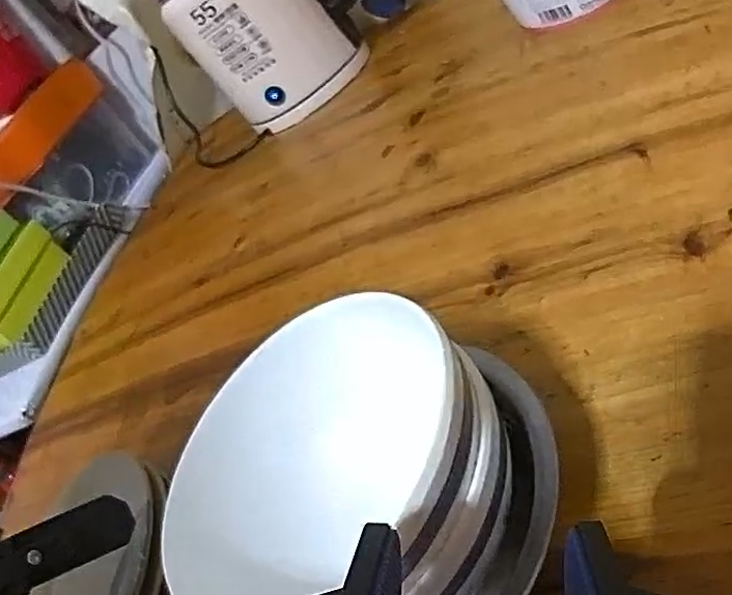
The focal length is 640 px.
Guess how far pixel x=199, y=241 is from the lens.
557 mm
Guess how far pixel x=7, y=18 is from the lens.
787 mm
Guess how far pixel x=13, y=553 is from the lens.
174 mm
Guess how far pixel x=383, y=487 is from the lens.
171 mm
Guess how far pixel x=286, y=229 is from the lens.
459 mm
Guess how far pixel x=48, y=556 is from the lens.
181 mm
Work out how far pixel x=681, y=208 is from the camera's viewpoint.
245 mm
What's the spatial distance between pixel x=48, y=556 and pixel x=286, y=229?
310 mm
